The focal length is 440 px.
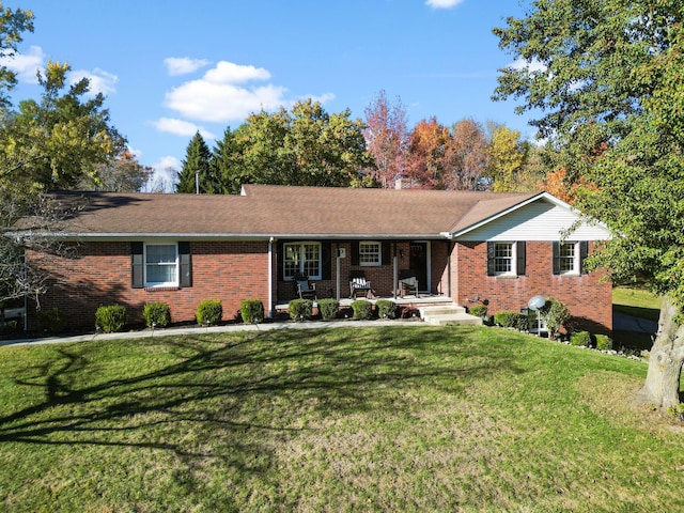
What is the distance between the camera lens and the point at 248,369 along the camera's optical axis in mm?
9258

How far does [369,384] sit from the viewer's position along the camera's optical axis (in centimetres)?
869

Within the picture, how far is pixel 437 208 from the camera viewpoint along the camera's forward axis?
1895 cm

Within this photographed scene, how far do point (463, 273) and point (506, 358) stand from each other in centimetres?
554

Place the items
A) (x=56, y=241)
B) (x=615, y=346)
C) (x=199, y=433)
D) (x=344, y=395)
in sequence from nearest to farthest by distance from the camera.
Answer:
(x=199, y=433)
(x=344, y=395)
(x=56, y=241)
(x=615, y=346)

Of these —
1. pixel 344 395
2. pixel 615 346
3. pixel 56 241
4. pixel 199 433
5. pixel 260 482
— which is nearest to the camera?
pixel 260 482

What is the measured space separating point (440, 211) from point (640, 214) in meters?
11.7

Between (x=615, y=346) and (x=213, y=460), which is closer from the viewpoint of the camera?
(x=213, y=460)

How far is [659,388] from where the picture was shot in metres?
7.97

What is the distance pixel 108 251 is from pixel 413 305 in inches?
389

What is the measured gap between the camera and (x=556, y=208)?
1622cm

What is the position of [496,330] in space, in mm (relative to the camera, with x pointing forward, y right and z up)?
(13195, 4634, -2229)

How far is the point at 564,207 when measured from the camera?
16.2m

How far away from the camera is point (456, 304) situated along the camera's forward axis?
1569 cm

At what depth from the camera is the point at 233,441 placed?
665 centimetres

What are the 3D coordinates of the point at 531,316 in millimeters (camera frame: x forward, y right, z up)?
(15438, 6660, -2120)

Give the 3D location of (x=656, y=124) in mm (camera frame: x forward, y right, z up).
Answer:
(6809, 4873, 2044)

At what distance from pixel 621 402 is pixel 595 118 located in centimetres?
793

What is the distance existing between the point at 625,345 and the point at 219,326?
15.0 metres

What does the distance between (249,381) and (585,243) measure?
13736 mm

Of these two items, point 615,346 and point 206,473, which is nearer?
point 206,473

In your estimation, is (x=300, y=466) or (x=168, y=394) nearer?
(x=300, y=466)

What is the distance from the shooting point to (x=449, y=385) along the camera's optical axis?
345 inches
